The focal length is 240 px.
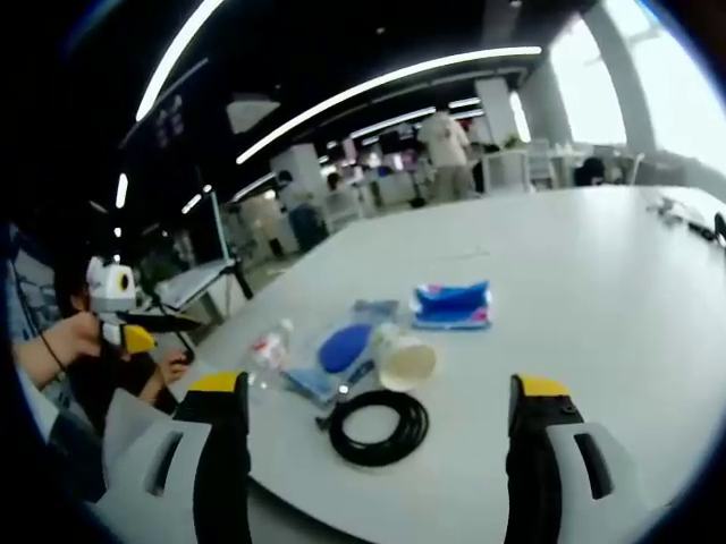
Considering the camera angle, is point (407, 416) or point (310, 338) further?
point (310, 338)

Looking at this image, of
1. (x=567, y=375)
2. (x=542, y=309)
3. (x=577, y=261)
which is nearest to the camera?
(x=567, y=375)

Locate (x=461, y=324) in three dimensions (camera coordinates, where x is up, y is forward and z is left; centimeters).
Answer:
(-8.1, 34.4, -13.0)

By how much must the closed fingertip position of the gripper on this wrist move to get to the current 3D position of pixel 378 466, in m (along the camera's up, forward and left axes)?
(-0.144, 0.059, 0.009)

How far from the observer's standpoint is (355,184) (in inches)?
137.94

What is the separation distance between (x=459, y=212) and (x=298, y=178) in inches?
170.95

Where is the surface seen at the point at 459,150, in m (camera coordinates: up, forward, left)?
(1.395, 2.399, -0.968)

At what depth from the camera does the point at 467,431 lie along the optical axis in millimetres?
196

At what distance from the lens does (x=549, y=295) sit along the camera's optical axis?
12.85 inches

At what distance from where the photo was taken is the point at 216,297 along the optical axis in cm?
175.4

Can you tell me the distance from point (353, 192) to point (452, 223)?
2494mm

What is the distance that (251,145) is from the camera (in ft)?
12.70

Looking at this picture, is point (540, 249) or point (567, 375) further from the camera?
point (540, 249)

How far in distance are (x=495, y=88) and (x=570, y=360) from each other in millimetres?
5740

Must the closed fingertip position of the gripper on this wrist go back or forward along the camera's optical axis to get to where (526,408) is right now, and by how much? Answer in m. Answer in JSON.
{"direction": "back", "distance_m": 0.060}

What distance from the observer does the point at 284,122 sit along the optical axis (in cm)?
354.8

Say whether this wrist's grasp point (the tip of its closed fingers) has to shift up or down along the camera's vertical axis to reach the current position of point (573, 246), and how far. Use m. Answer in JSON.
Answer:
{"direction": "up", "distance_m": 0.113}

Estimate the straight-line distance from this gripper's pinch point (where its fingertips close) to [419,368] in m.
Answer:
0.16

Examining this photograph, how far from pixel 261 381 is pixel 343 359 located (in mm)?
147

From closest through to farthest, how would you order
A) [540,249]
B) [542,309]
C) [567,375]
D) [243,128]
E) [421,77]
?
[567,375]
[542,309]
[540,249]
[243,128]
[421,77]

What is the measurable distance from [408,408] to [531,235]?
0.54 metres

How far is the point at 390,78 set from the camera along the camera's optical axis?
3.02 m

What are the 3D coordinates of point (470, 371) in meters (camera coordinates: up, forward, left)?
(-0.126, 0.268, -0.119)

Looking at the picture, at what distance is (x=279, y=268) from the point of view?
3770 millimetres

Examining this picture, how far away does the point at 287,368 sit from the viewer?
0.38 metres

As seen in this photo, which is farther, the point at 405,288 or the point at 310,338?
the point at 405,288

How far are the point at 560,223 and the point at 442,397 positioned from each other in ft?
1.99
